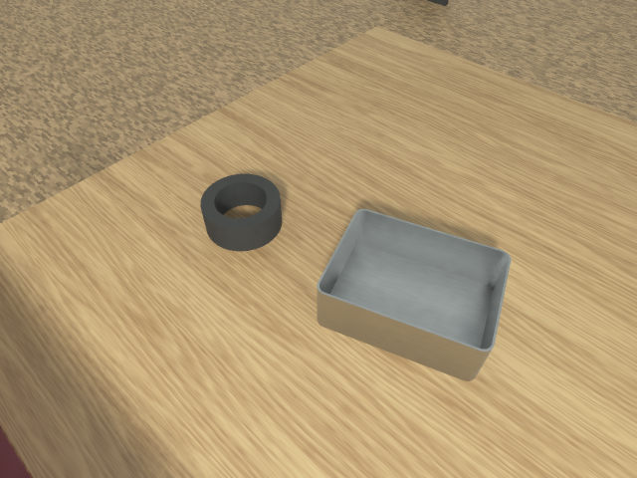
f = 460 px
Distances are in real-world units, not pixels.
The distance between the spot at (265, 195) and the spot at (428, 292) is 10.7 inches.
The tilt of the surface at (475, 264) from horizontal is 90°.
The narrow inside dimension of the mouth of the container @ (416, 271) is 5.7 inches.
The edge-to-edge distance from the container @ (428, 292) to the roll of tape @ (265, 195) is 4.4 inches.
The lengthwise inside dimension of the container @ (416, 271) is 7.8 inches.
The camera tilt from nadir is 42°.
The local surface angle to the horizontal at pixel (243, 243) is 90°.
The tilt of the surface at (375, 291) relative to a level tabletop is 0°.
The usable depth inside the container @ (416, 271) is 2.7 inches.
